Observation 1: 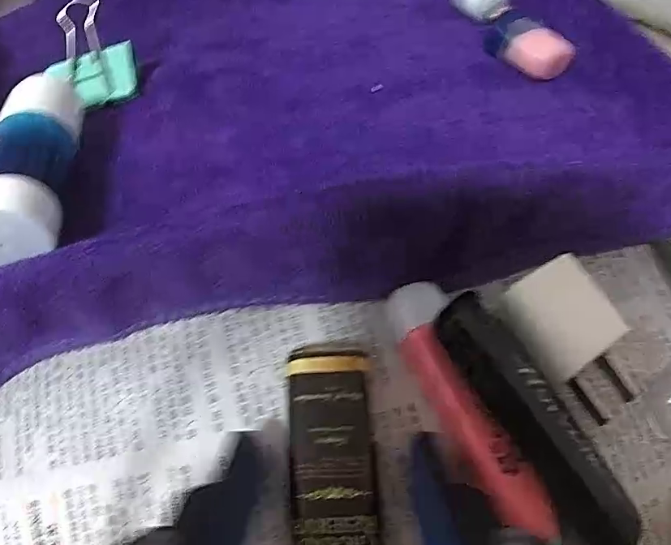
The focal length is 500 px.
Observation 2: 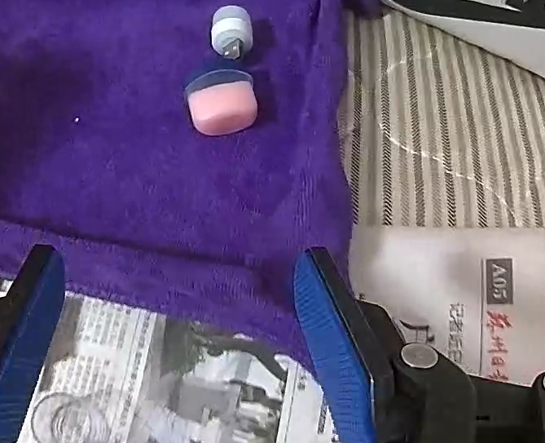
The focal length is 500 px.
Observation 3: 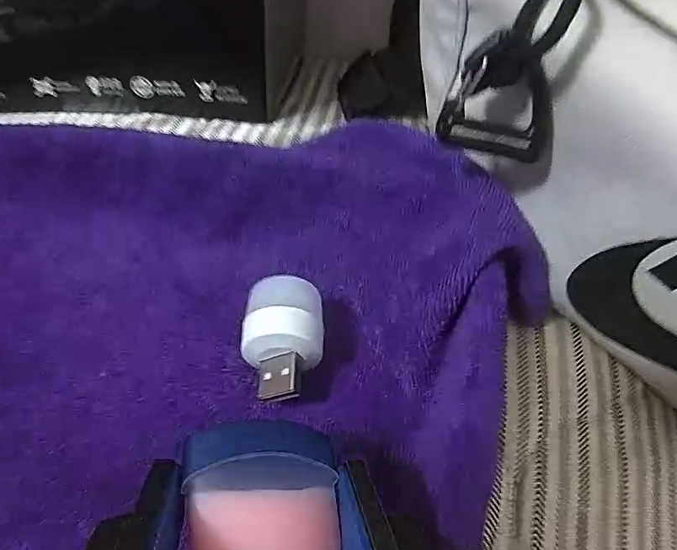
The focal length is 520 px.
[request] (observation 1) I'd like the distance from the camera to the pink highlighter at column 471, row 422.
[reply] Looks like 11.5 centimetres.
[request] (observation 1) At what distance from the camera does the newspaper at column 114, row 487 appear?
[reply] It's roughly 11.7 centimetres from the lens.
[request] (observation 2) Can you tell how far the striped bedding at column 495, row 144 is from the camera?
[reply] The depth is 24.7 centimetres.
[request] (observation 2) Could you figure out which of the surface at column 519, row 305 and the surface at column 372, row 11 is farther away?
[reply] The surface at column 372, row 11 is farther.
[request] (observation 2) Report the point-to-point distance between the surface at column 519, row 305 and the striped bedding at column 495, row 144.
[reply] It comes to 9.0 centimetres.
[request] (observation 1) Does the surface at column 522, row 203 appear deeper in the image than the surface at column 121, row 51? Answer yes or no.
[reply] No
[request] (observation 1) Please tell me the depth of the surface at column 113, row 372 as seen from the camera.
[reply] Around 13.6 centimetres.
